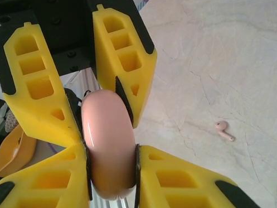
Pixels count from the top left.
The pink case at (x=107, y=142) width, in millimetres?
Close to 18 millimetres.

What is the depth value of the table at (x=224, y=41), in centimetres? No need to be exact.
I'd estimate 39 centimetres.

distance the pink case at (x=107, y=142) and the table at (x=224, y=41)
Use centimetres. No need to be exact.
Straight line: 38 centimetres.

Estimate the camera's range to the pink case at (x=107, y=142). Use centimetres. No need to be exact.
Close to 8 centimetres.

